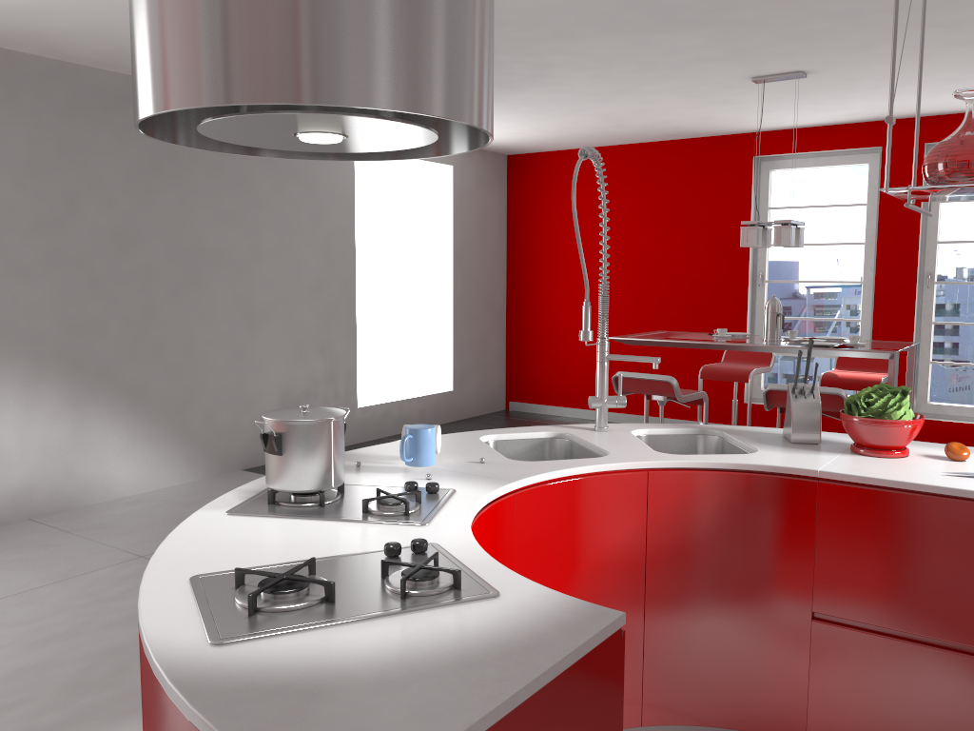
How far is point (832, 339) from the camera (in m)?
5.29
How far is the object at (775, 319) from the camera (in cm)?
521.2
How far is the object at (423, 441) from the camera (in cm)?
235.0
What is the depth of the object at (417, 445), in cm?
222.0
